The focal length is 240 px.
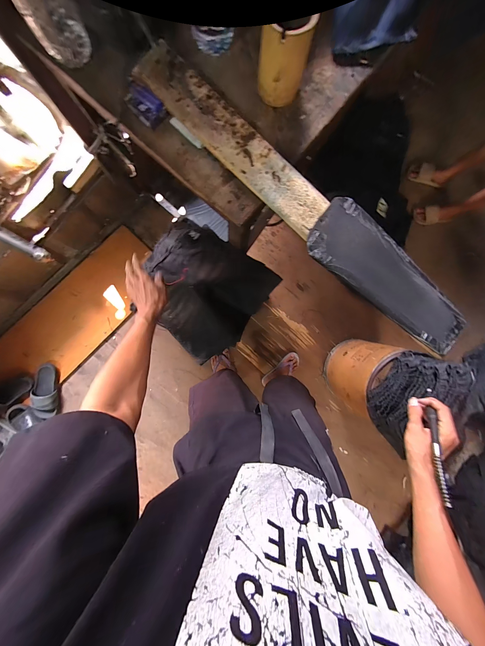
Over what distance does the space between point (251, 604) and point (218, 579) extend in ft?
0.098

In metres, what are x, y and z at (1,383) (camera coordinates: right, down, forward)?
(-1.276, 0.323, 1.280)

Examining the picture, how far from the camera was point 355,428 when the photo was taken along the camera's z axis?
1619mm

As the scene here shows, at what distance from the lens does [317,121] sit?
587 mm

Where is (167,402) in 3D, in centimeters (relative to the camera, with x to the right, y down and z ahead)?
(-43.9, 46.5, 141.4)

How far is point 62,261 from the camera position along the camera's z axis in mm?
1266

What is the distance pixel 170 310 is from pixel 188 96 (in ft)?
1.806

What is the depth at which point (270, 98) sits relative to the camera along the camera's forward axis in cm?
54.9

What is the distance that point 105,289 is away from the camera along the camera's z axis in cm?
134.6

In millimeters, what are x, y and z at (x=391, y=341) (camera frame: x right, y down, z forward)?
(854, 108, 1385)

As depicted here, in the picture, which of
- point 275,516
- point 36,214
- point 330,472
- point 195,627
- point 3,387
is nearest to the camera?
point 195,627

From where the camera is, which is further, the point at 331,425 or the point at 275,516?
the point at 331,425

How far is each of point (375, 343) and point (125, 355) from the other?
4.562ft

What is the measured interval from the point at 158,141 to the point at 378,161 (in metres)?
1.238

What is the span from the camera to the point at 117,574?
0.507 ft

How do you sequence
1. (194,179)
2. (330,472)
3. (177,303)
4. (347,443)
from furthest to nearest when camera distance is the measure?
(347,443) → (177,303) → (194,179) → (330,472)

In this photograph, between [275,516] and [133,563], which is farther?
[275,516]

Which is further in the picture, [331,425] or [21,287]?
[331,425]

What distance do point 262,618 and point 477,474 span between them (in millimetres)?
2269

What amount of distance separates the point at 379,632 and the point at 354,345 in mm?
1316

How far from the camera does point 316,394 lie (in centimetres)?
152.6

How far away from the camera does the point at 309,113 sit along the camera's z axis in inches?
22.70

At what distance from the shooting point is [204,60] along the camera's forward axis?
557 millimetres
